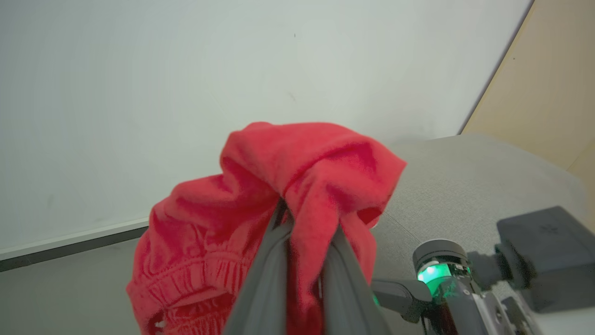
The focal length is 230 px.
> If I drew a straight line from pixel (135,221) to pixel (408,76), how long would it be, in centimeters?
114.5 centimetres
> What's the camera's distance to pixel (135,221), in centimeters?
65.1 centimetres
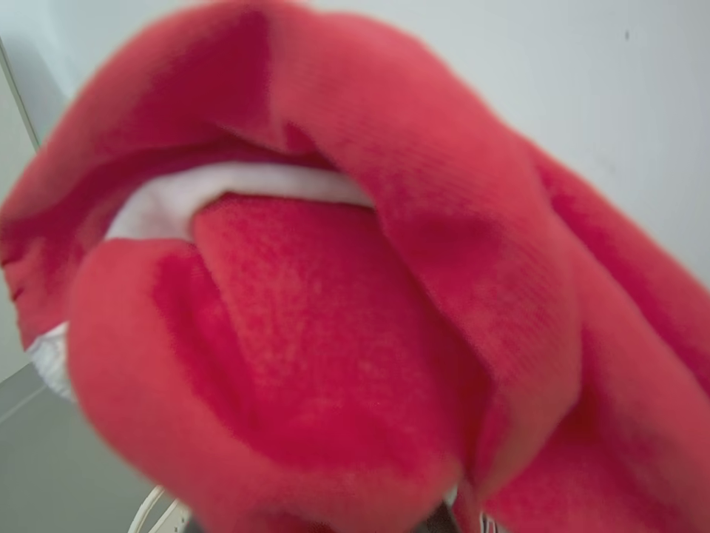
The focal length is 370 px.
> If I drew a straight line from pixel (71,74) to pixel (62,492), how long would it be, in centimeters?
81.6 centimetres
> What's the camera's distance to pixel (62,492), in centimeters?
51.1 centimetres
